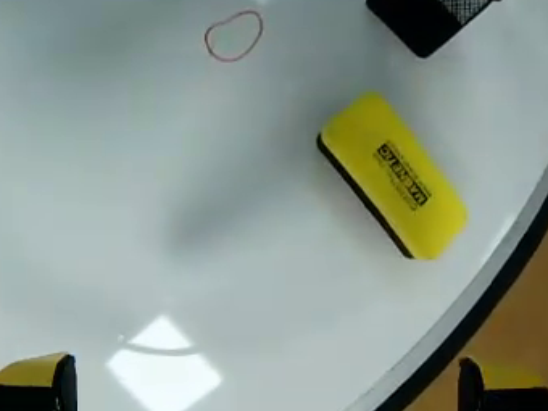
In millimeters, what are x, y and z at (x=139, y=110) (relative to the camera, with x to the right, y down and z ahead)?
(-91, -65, 213)

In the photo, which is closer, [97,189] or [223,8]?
[97,189]

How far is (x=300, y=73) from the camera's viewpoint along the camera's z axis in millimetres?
229

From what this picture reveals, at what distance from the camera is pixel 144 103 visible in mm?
214

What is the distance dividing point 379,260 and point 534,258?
0.614 feet

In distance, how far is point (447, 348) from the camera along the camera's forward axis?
8.78 inches

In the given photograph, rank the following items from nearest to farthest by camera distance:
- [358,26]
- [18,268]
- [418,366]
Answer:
[18,268], [418,366], [358,26]

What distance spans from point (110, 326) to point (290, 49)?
0.231 meters

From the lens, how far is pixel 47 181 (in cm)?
20.1

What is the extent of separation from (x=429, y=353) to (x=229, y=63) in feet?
0.843

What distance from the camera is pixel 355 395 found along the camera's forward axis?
0.687ft

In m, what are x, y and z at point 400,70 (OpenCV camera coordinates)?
(0.099, -0.107, 0.239)

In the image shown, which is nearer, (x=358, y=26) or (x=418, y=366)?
(x=418, y=366)

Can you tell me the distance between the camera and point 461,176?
23.5 centimetres

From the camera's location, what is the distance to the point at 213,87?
22.1cm

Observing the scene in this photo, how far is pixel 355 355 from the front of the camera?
0.213 meters

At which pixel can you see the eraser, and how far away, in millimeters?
[392, 174], 200 millimeters

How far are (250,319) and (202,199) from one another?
83 mm
